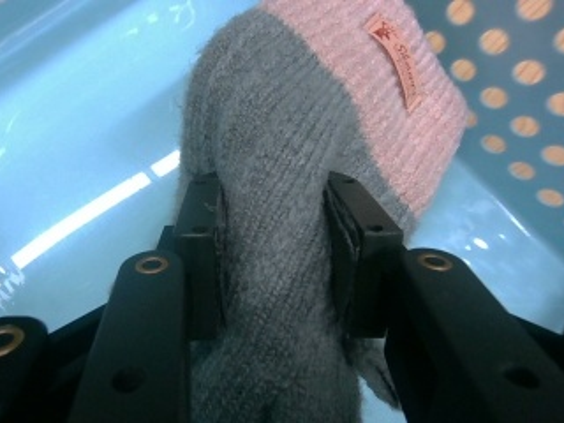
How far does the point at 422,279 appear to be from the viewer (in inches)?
2.83

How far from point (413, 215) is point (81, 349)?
110 millimetres

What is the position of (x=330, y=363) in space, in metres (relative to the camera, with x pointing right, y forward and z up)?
(0.011, 0.094, -0.037)

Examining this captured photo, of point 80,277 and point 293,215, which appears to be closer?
point 293,215

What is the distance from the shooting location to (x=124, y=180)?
0.157 m

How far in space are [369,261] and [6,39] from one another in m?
0.179

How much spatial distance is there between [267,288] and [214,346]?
19 millimetres

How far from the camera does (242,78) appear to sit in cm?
10.9

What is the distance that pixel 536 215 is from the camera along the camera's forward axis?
0.558 ft

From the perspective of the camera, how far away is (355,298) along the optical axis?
0.278ft

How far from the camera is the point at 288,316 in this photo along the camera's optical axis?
92 mm

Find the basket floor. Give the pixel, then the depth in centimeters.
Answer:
(51, 177), 15.2 centimeters

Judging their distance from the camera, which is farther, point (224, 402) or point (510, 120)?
point (510, 120)

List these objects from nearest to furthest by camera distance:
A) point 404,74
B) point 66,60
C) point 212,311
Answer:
point 212,311 → point 404,74 → point 66,60

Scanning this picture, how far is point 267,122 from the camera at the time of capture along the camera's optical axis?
10.3 cm

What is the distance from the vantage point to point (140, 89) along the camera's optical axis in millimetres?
167

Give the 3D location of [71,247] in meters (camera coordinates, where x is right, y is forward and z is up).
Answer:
(-0.085, 0.147, -0.015)

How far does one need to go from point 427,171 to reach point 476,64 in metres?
0.042

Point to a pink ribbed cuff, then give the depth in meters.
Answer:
(415, 129), 0.143 meters
